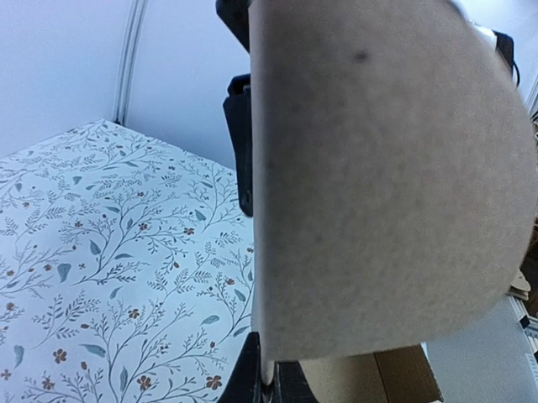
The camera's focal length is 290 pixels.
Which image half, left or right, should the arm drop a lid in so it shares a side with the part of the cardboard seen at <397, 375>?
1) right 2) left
1) right
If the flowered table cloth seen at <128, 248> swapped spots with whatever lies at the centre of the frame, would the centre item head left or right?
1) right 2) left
2) left
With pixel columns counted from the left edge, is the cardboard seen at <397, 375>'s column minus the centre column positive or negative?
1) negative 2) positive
2) positive
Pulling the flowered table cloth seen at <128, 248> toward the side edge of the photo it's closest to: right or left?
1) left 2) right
1) left
